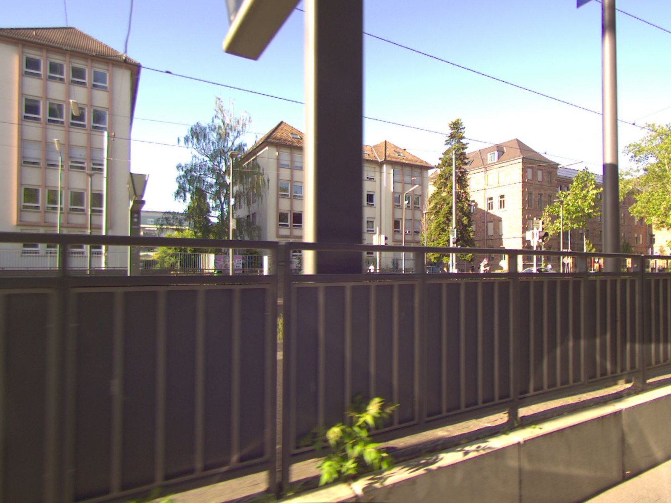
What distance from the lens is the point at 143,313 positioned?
32.1 ft

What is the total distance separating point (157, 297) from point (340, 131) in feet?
50.8

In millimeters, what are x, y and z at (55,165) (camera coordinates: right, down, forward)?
(-21586, -6363, 32743)

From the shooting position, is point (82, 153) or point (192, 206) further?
point (192, 206)

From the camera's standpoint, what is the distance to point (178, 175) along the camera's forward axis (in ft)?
151

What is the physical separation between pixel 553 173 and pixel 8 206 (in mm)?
66555

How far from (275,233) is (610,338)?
4394 cm

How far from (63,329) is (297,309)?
543 centimetres

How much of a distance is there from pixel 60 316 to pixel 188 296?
7.30 m

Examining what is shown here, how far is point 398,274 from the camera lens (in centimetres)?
194

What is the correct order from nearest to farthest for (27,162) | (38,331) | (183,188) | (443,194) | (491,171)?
(38,331)
(27,162)
(183,188)
(443,194)
(491,171)

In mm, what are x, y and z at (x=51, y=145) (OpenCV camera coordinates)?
(-21890, -7870, 32855)

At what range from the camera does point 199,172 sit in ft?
133

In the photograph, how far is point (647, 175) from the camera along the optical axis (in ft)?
174

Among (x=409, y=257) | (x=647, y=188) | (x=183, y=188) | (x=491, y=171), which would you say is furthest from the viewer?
(x=491, y=171)

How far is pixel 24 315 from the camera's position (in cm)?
873

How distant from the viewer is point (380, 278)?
1.90 metres

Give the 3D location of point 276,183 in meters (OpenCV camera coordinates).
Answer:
(-6.45, -7.22, 46.00)

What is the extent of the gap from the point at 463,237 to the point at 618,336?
45.3 meters

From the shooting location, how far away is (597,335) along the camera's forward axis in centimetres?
276

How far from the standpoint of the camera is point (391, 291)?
195 centimetres

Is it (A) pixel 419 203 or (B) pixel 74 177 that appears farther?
(A) pixel 419 203

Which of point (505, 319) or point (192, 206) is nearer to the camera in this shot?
point (505, 319)
